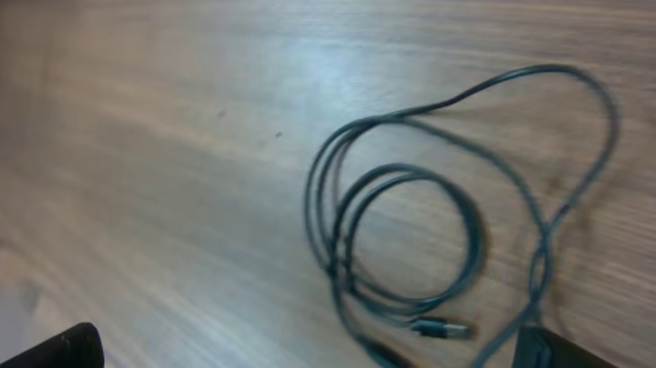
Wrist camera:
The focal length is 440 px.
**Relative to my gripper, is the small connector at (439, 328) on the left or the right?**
right

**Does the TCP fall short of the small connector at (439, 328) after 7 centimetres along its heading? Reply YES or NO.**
YES

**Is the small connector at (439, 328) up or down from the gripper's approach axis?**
down

